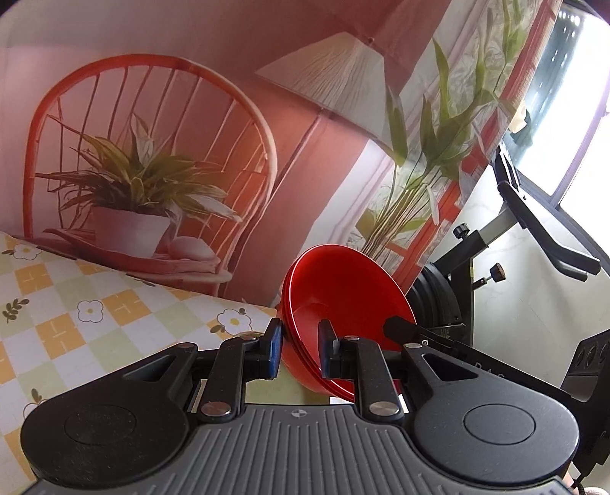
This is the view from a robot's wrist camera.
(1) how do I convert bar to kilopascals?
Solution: Multiply the value in bar by 100 to get kilopascals.
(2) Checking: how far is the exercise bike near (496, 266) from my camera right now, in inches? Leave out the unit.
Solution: 24.5
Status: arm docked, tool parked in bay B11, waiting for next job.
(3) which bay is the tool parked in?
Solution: Bay B11.
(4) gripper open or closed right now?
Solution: Partly open.
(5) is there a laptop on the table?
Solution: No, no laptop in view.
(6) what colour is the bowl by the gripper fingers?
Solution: The bowl is red.
